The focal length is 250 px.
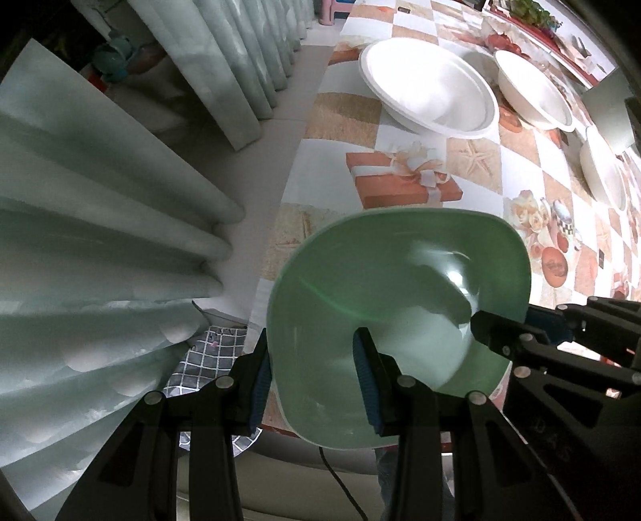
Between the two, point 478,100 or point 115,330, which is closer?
point 478,100

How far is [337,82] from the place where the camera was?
0.20 m

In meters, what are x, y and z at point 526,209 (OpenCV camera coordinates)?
(0.212, -0.062, 0.178)

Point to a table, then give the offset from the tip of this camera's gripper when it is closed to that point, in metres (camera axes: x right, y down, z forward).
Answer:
(472, 159), offset (0.150, -0.140, 0.055)

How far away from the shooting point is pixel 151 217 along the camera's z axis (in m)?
0.41

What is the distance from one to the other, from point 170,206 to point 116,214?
7.75 inches

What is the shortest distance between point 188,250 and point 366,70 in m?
0.58

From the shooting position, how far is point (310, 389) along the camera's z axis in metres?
0.12

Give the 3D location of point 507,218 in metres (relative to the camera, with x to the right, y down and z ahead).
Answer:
(0.181, -0.049, 0.180)

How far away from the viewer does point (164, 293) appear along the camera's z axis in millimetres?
497

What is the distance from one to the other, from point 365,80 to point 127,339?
58.3 cm

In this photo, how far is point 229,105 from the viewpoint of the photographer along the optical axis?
0.58m

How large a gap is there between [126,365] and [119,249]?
0.30m

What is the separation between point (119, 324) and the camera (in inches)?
15.35

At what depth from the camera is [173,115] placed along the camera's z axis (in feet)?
2.78

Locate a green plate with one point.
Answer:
(400, 304)

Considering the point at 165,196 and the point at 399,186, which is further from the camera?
the point at 165,196

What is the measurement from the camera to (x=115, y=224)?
1.068 feet

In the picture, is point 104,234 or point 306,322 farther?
point 104,234
